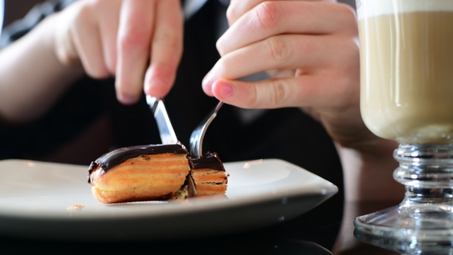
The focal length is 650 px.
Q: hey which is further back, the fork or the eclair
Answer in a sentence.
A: Of the fork and the eclair, the more distant from the viewpoint is the fork.
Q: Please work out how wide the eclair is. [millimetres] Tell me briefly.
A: The estimated width of the eclair is 37 mm.
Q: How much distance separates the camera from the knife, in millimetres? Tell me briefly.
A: The depth of the knife is 570 mm.
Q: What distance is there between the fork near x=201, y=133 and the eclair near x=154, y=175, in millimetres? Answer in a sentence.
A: The vector from the fork near x=201, y=133 to the eclair near x=154, y=175 has a length of 100 mm.
